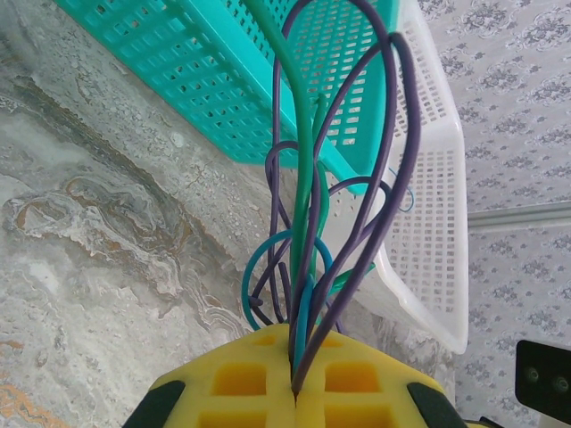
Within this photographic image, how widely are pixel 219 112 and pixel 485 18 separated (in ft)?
1.50

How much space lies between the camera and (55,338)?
6.54 inches

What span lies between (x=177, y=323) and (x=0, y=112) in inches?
5.70

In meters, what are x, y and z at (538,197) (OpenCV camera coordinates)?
(0.568, -0.039, 0.791)

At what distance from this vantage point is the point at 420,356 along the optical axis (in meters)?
0.57

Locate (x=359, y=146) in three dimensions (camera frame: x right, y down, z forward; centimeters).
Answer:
(4.9, -4.7, 24.4)

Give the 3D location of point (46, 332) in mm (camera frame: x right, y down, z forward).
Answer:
(-115, 56, 163)

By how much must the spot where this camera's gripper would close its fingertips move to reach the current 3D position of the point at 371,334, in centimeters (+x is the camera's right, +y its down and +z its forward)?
(10.1, 11.5, 34.3)

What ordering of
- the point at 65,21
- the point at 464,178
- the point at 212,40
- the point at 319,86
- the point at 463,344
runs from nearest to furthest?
the point at 212,40, the point at 65,21, the point at 319,86, the point at 463,344, the point at 464,178

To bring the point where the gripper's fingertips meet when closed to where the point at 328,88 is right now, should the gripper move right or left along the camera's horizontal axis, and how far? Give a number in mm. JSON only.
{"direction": "right", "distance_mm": 32}

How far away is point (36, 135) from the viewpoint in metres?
0.17

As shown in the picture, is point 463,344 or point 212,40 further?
point 463,344

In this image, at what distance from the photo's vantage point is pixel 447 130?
1.730 ft

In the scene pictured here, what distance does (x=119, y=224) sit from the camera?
19.8 cm

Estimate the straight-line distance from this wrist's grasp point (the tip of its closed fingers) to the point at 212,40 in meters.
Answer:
0.12

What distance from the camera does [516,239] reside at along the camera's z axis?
0.84 m

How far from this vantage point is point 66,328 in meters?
0.17

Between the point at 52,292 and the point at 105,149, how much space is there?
0.265ft

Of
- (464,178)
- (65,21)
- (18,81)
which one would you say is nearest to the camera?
(18,81)

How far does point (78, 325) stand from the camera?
0.574 ft

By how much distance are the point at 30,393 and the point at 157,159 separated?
0.453 feet

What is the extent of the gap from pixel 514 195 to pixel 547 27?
42.9 cm

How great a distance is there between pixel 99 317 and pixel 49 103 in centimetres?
11.3

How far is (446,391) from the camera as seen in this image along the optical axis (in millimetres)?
662

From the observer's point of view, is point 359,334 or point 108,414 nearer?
point 108,414

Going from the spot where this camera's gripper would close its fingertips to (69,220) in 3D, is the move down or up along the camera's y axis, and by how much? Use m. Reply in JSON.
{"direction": "up", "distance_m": 0.032}
